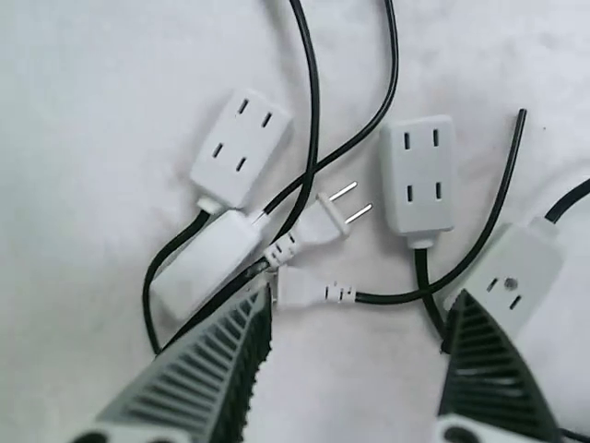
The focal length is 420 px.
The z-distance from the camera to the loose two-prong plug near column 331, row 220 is 7 inches.
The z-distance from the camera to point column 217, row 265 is 7 inches.
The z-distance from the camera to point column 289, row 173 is 7 inches.
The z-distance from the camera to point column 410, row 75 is 7 inches.
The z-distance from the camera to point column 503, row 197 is 7 inches.
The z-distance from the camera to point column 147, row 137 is 7 inches.
